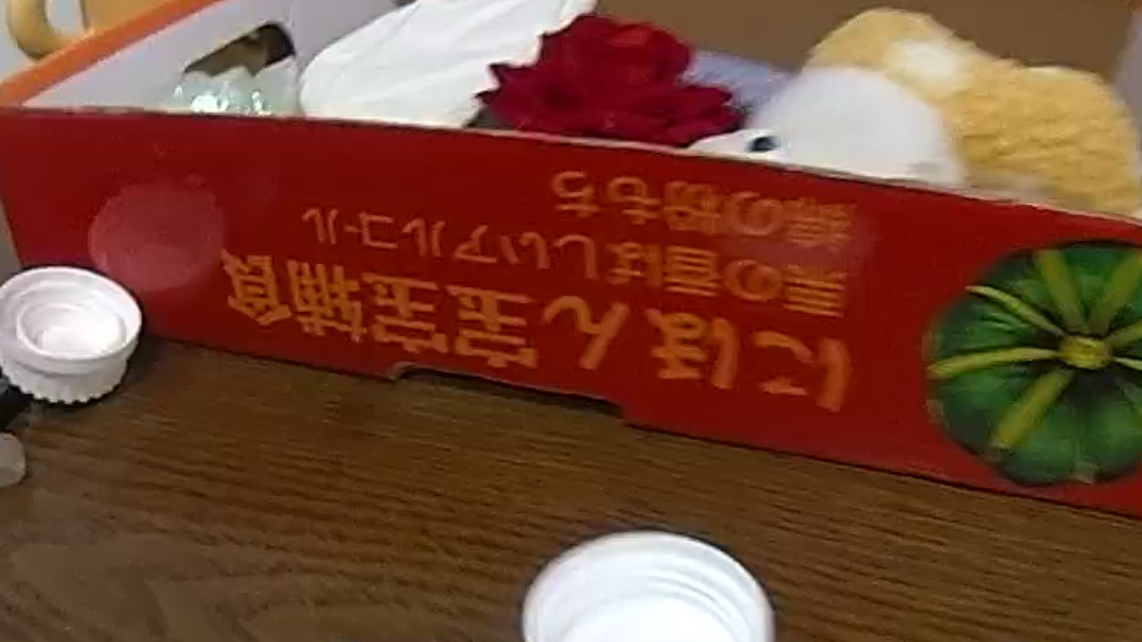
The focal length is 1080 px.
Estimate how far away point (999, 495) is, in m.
0.229
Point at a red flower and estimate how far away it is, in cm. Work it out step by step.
Location: (606, 80)
Opposite edges: (493, 67), (716, 87)
Size in pixels = √((716 - 493)² + (87 - 67)²) = 224 px
Real size ≈ 5.7 cm
Distance = focal length × real size / size in pixels = 1080 × 5.7 / 224 = 27.5 cm
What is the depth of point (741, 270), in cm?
21.2
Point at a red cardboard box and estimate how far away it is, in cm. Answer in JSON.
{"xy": [1015, 346], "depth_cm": 20.5}
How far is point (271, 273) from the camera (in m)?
0.248
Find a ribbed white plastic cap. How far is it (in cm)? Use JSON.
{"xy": [646, 632], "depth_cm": 17.6}
